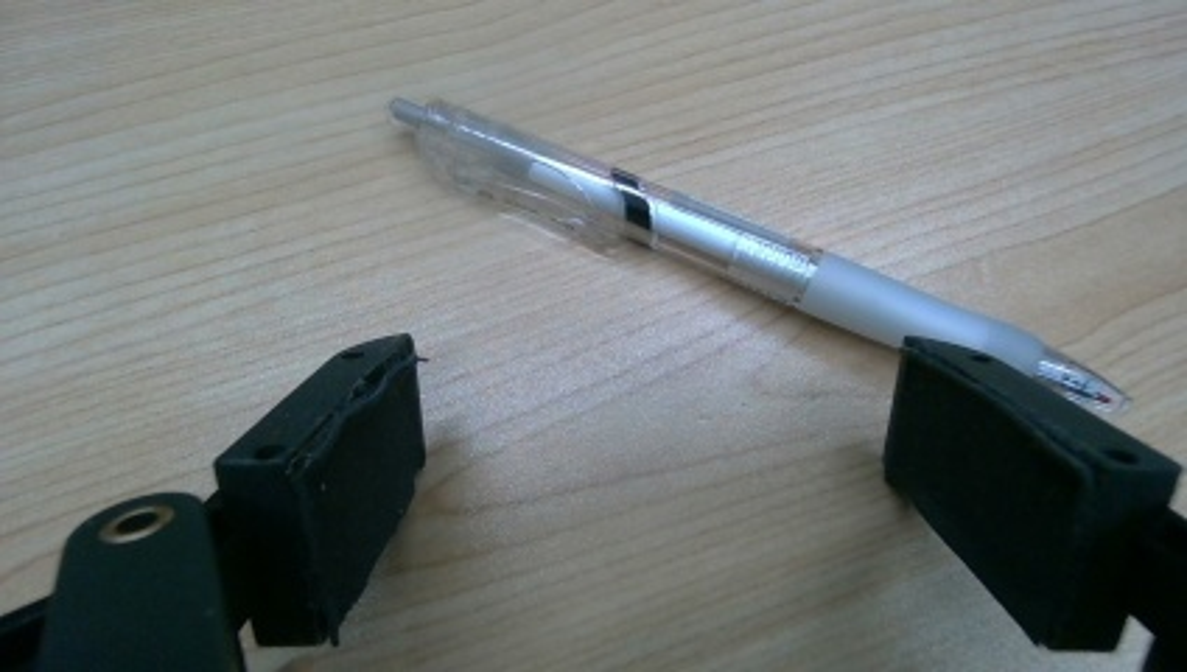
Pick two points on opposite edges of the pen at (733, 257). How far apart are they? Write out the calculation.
True size ≈ 14.7 cm
Edge pixels: (415, 133), (1119, 408)
Size in the image = sqrt((1119 - 415)^2 + (408 - 133)^2) = 756 px
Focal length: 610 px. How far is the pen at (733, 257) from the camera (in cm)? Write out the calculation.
Depth = focal length * true size / size in the image = 610 * 14.7 / 756 = 11.9 cm
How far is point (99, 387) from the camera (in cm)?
11.1
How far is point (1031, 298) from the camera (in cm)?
12.0
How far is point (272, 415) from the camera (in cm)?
6.8
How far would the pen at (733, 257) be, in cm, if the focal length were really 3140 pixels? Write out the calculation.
Depth = focal length * true size / size in the image = 3140 * 14.7 / 756 = 61.1 cm
